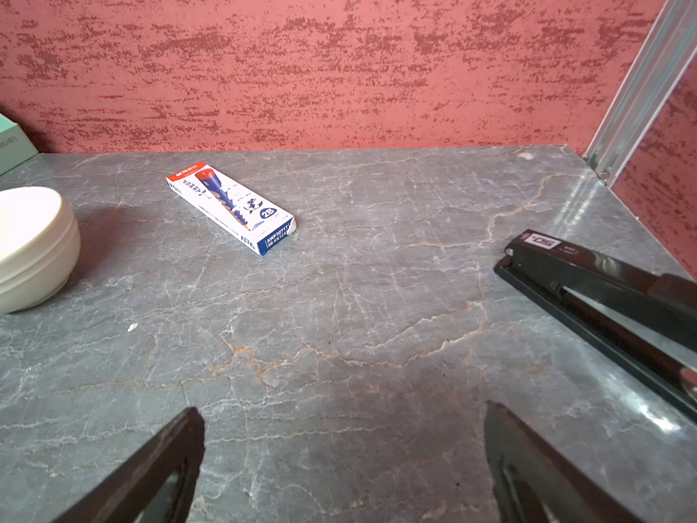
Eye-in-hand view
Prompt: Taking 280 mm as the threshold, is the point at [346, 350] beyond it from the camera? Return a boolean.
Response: false

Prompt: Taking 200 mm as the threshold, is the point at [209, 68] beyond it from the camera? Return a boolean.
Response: true

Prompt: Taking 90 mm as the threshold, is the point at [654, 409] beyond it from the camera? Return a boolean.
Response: true

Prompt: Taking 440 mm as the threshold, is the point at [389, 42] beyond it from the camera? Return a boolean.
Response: false

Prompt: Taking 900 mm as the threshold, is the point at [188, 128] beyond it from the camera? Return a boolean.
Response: false

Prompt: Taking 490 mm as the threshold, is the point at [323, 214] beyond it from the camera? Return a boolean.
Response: false

